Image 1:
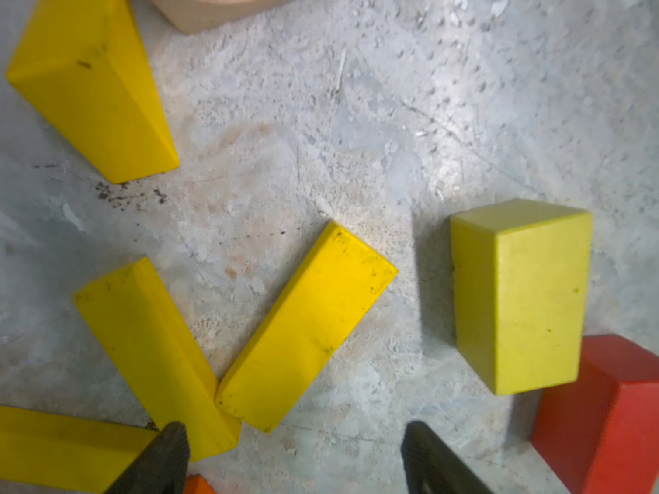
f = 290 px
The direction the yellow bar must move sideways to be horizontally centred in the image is right.
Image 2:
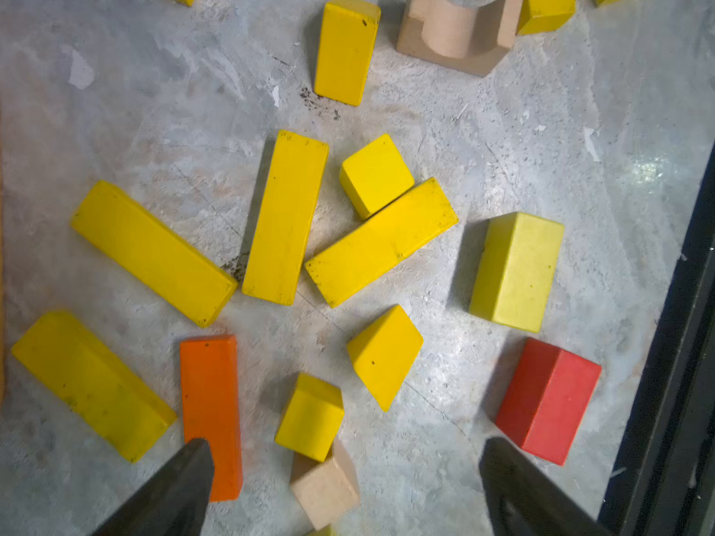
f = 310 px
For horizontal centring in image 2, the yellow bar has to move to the right.
